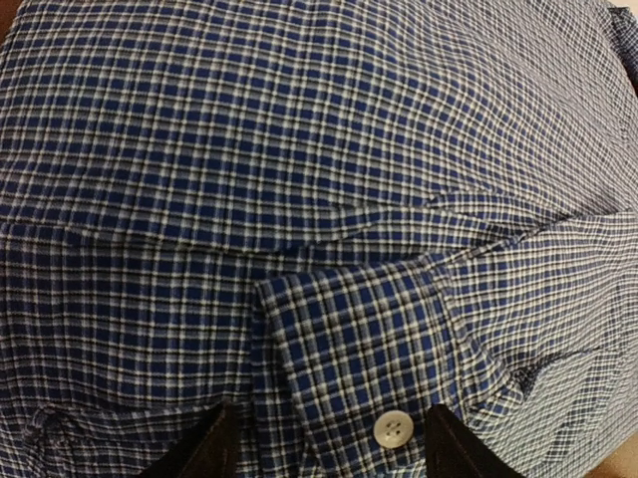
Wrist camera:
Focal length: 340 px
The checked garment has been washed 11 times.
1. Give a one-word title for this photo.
Shirt
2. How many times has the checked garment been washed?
The checked garment has been washed 11 times.
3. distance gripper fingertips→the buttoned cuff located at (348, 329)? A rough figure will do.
3 cm
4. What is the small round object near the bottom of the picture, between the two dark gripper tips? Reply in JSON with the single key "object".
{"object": "button"}
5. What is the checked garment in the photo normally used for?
It is normally worn as clothing on the upper body.
